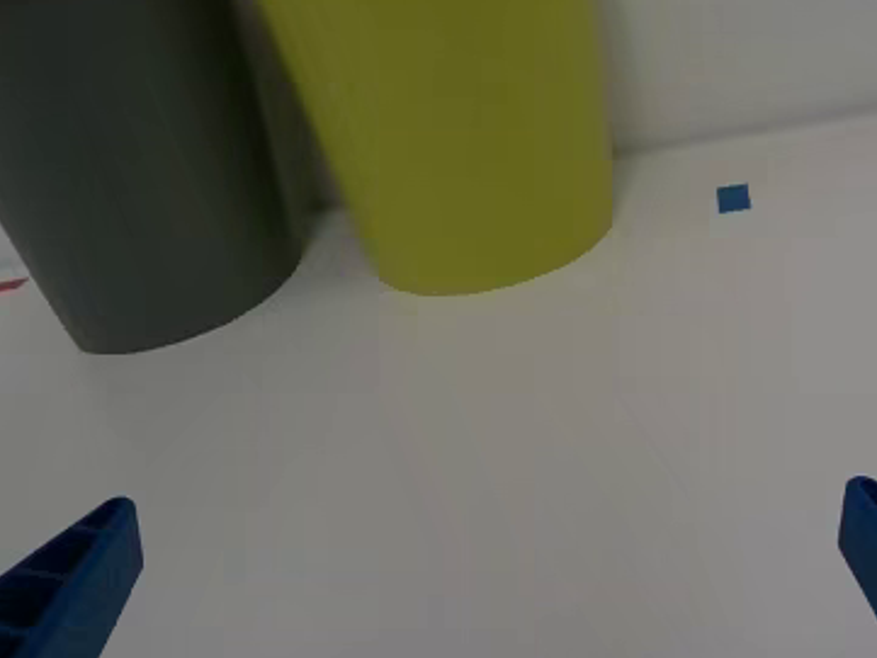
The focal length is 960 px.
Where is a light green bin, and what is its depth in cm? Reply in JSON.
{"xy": [438, 69], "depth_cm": 48.4}
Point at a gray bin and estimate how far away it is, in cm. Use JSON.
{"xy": [122, 132], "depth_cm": 51.7}
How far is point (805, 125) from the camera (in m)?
0.665
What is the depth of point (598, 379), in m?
0.438
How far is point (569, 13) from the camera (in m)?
0.505
